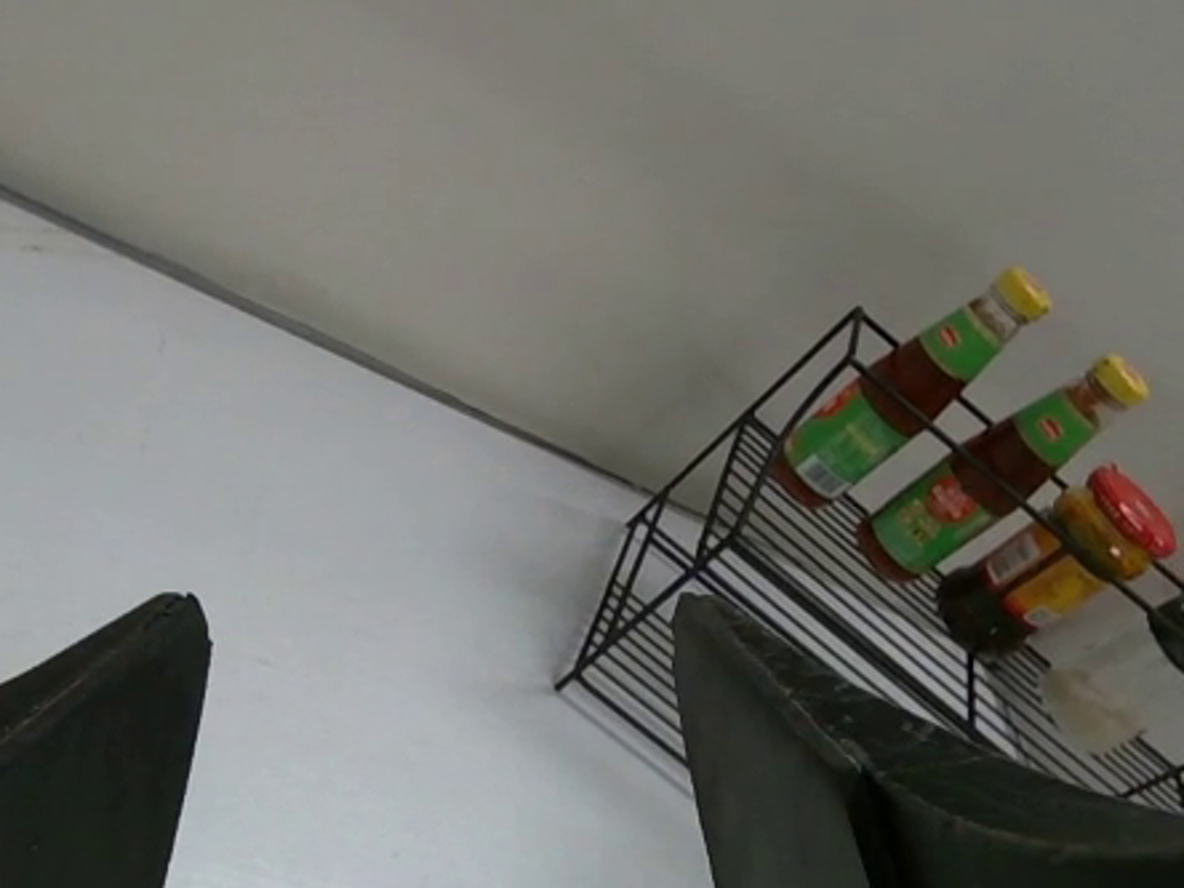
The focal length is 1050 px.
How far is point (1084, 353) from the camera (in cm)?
80.5
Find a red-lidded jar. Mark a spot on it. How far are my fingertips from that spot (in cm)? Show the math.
Where the fingertips would meet: at (438, 614), depth ≈ 14.9 cm
Red-lidded jar: at (1033, 580), depth ≈ 64.7 cm
Ahead = object depth - fingertip depth = 64.7 - 14.9 = 49.8 cm
Right of the fingertips ≈ 35.2 cm
Down from the fingertips ≈ 3.3 cm
Total distance = sqrt(ahead^2 + right^2 + down^2) = sqrt(49.8^2 + 35.2^2 + 3.3^2) = 61.1 cm
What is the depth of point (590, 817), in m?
0.617
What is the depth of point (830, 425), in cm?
65.2
